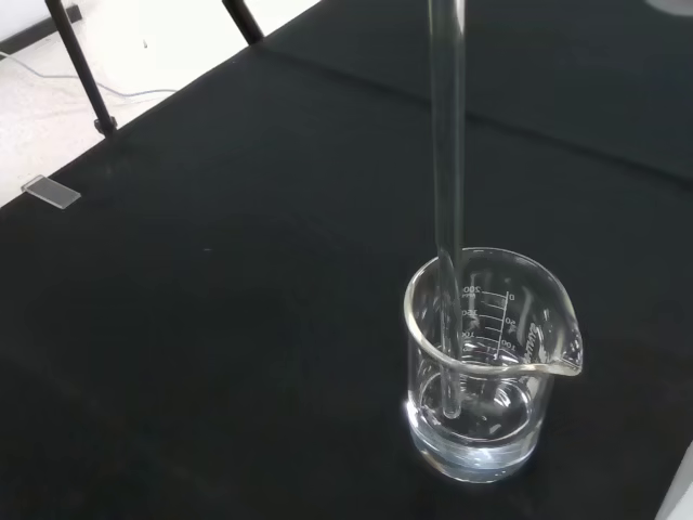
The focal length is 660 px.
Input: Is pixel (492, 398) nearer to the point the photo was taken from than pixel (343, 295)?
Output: yes
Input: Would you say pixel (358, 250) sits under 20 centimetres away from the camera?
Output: no
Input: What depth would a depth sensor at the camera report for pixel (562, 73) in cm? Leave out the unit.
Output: 56.4
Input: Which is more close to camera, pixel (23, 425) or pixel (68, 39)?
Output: pixel (23, 425)
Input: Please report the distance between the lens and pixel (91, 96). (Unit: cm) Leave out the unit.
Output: 105.8
